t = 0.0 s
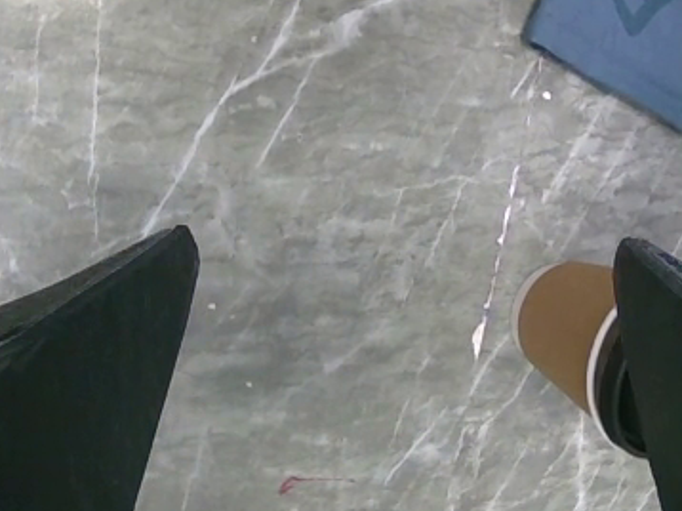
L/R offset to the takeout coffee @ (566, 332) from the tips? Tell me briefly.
Roughly 0.071 m right for the takeout coffee @ (566, 332).
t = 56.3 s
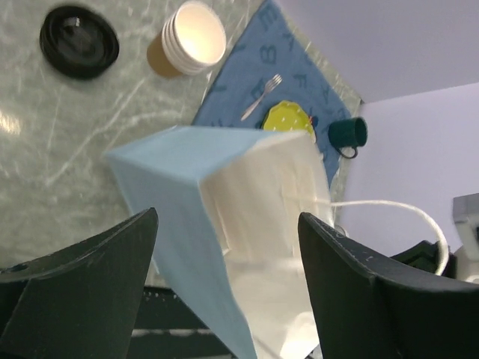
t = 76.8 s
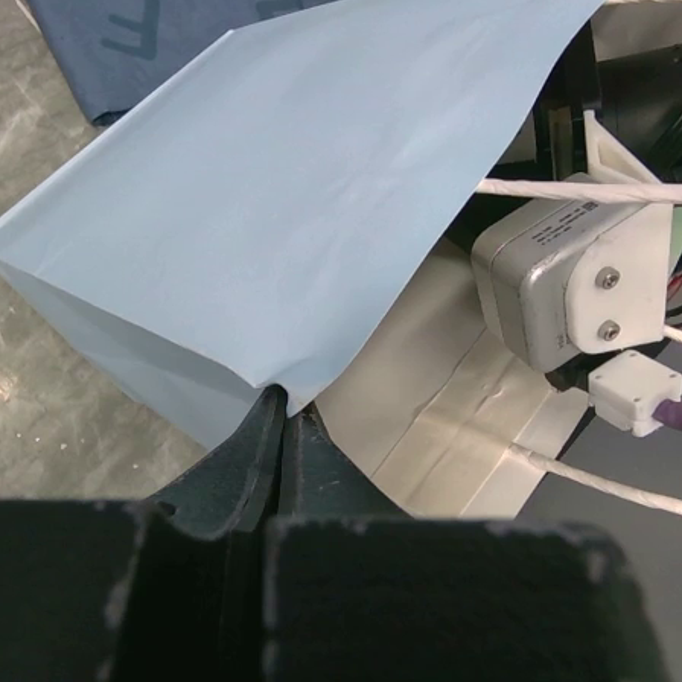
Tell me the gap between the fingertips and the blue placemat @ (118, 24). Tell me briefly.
approx 0.377 m
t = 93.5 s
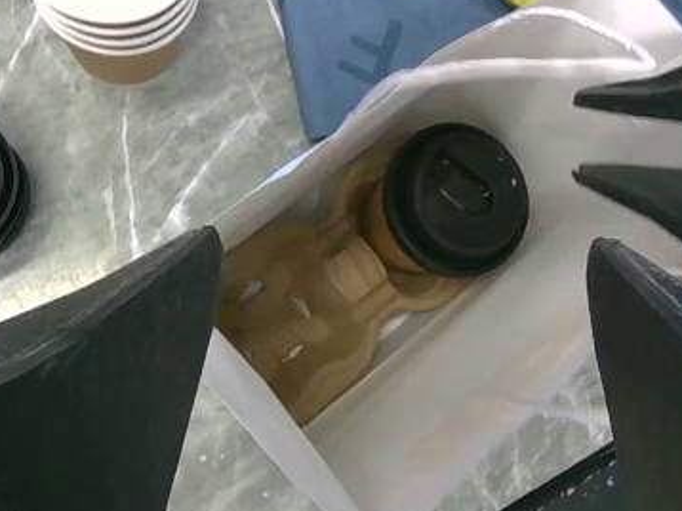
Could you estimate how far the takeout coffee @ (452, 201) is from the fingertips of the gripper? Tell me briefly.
0.259 m in a straight line.
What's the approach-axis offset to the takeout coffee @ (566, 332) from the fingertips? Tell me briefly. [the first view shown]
Close to 0.088 m.
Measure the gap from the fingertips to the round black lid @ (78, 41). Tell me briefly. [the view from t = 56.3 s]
Roughly 0.385 m.
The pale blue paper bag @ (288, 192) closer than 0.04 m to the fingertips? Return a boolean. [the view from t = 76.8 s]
False
